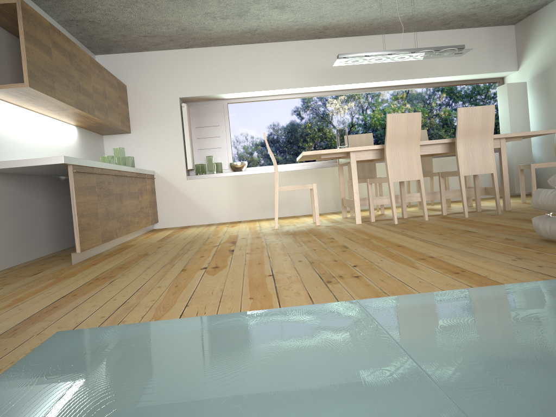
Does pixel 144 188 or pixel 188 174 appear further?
pixel 188 174

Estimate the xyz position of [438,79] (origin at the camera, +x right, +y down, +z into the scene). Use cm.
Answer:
(236, -168, 706)

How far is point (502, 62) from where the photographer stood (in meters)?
6.94

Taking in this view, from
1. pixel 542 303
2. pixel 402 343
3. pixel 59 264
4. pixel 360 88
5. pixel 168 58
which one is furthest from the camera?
pixel 360 88

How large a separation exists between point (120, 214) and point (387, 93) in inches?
175

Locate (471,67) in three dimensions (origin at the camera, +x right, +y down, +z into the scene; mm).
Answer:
(2781, -1817, 6915)

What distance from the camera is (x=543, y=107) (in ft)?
21.2

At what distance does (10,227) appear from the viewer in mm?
3862

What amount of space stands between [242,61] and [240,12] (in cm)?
127

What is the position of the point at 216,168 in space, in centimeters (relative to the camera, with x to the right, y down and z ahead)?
(-87, -36, 689)

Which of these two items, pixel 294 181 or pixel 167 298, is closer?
pixel 167 298

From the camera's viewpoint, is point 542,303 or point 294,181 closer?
point 542,303

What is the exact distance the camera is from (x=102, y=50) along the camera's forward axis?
642cm

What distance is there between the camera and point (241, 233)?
4861mm

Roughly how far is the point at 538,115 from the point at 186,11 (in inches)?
190

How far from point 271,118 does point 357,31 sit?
1.72m

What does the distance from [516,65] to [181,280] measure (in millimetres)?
6352

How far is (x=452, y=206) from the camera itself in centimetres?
600

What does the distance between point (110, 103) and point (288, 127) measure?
8.55ft

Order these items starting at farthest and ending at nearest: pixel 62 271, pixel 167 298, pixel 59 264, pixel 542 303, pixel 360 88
pixel 360 88 → pixel 59 264 → pixel 62 271 → pixel 167 298 → pixel 542 303

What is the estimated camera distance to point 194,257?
3.43 m

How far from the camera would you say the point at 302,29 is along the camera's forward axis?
6264 millimetres

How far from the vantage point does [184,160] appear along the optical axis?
6.69 meters
